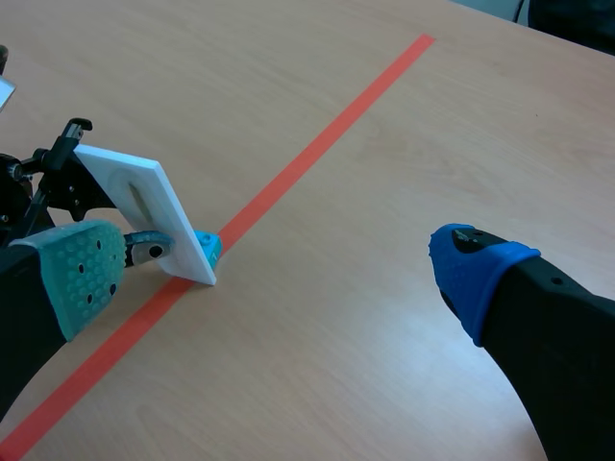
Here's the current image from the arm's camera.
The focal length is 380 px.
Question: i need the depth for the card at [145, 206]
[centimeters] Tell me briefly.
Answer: The camera is separated from the card at [145, 206] by 24.9 cm.

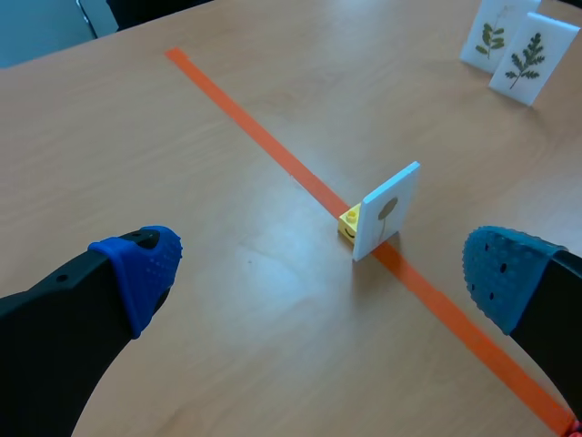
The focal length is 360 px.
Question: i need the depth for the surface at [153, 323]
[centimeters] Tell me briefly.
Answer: The camera is separated from the surface at [153, 323] by 27.6 cm.

